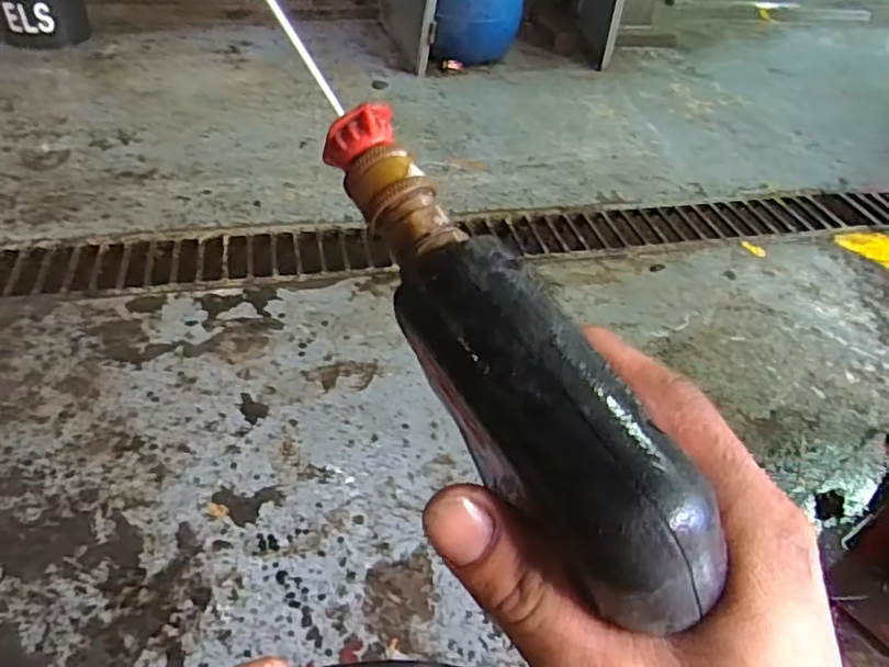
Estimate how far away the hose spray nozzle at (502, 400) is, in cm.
16.8
